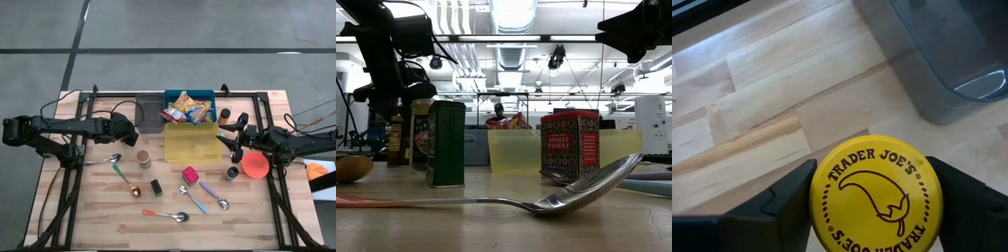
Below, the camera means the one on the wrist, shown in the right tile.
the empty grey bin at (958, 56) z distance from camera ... 196 mm
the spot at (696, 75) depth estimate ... 237 mm
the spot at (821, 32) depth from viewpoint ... 227 mm
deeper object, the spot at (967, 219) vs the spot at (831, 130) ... the spot at (831, 130)
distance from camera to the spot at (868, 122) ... 198 mm
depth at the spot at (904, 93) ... 199 mm
